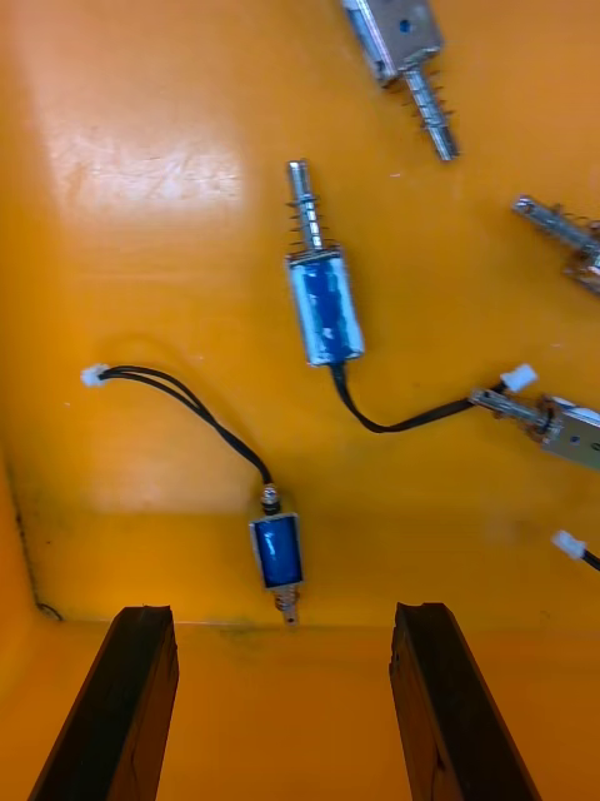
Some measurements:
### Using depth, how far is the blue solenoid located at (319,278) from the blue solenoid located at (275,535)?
8.2 cm

